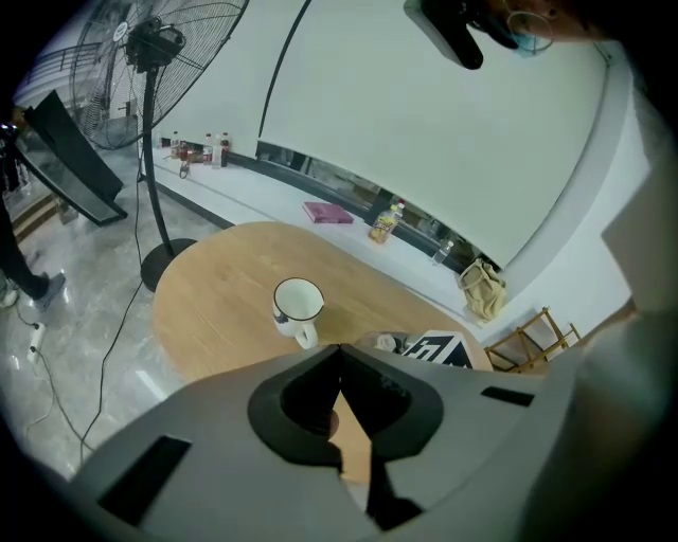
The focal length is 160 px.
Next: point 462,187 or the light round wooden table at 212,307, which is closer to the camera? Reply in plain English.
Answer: Closer: the light round wooden table at 212,307
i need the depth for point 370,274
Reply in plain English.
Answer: Approximately 19.5 inches.
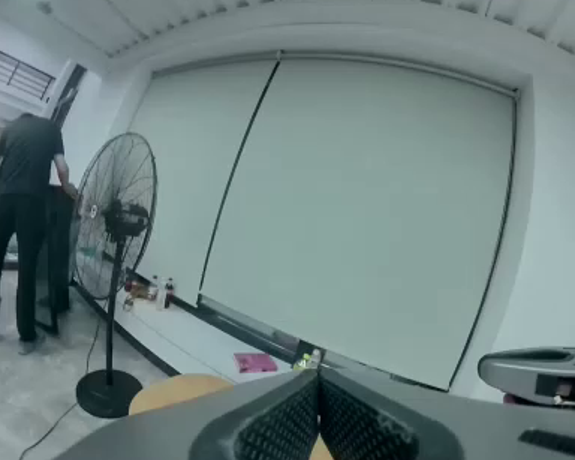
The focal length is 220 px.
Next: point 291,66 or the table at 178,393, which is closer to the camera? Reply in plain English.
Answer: Closer: the table at 178,393
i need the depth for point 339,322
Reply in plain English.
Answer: Approximately 46.6 inches.
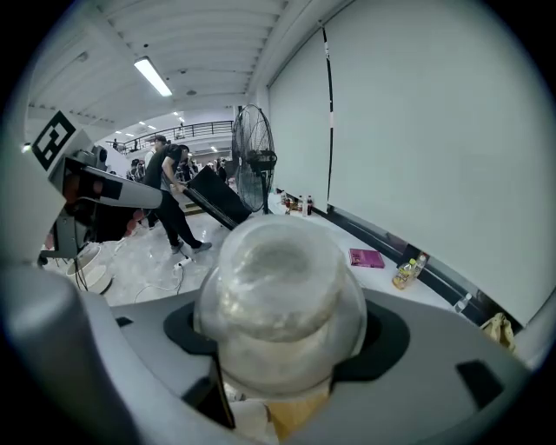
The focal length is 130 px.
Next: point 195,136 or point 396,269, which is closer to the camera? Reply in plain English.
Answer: Closer: point 396,269
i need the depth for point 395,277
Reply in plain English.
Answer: Approximately 23.7 inches.
